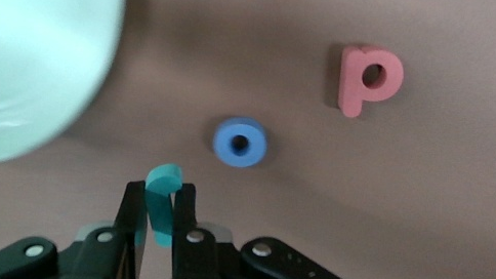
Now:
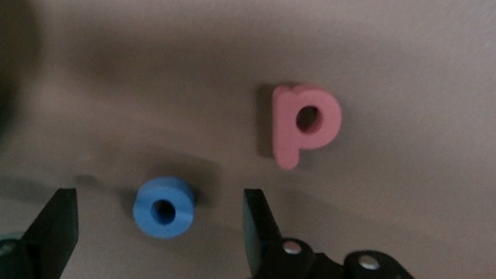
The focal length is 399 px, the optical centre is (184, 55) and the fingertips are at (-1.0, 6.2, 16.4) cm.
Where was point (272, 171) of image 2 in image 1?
[336, 118]
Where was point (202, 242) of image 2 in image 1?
[270, 175]
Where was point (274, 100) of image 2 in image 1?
[343, 57]
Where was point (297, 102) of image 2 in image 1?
[364, 60]
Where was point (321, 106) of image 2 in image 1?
[385, 64]
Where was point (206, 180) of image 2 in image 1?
[278, 122]
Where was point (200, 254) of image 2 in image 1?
[267, 185]
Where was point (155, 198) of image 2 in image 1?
[233, 133]
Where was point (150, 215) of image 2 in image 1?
[227, 147]
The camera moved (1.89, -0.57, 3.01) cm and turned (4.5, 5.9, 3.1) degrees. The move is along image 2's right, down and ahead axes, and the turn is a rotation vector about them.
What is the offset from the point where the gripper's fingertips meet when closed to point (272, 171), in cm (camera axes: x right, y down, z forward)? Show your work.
Same point in image 1: (336, 118)
Lens distortion: small
Corrected for the turn = (336, 118) rotated by (-4.5, -5.9, -3.1) degrees = (296, 141)
Shift in y = 141 − 171 = -30 px
Pixels from centre = 141 − 55 = 86 px
Depth = (focal length × move down − pixels from centre × move ahead) / shift = (399 × (-0.57) − 86 × 3.01) / (-30) = (-227.43 − 258.86) / (-30) = -486.29 / (-30) = 16.2 cm
Right of the camera = (x − centre x) × depth / focal length = (272 − 184) × 16.2 / 399 = 3.6 cm
Down from the camera = (y − centre y) × depth / focal length = (171 − 55) × 16.2 / 399 = 4.7 cm
From the fingertips = (right, down, depth) − fingertips = (3.6, 4.7, 16.2) − (-1.0, 6.2, 16.4) = (4.6, -1.5, -0.2) cm
Between the fingers? maybe
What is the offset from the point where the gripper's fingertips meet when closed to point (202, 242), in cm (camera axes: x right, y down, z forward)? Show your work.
Same point in image 1: (270, 175)
Lens distortion: small
Corrected for the turn = (270, 175) rotated by (-4.5, -5.9, -3.1) degrees = (237, 204)
Shift in y = 204 − 242 = -38 px
Pixels from centre = 204 − 55 = 149 px
Depth = (focal length × move down − pixels from centre × move ahead) / shift = (399 × (-0.57) − 149 × 3.01) / (-38) = (-227.43 − 448.49) / (-38) = -675.92 / (-38) = 17.8 cm
Right of the camera = (x − centre x) × depth / focal length = (202 − 184) × 17.8 / 399 = 0.8 cm
Down from the camera = (y − centre y) × depth / focal length = (242 − 55) × 17.8 / 399 = 8.3 cm
From the fingertips = (right, down, depth) − fingertips = (0.8, 8.3, 17.8) − (-1.0, 6.2, 16.4) = (1.8, 2.1, 1.4) cm
Between the fingers? no
